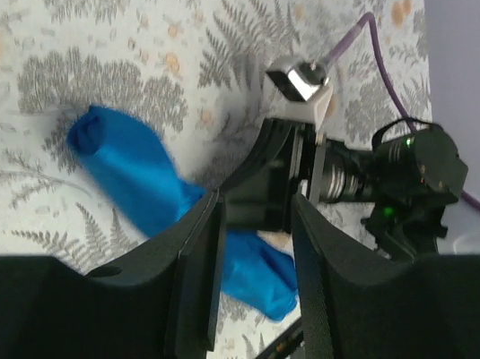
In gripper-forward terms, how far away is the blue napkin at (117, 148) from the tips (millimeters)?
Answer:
Roughly 83 mm ahead of the tips.
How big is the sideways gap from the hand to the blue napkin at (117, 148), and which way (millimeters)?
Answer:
It comes to 93 mm left.
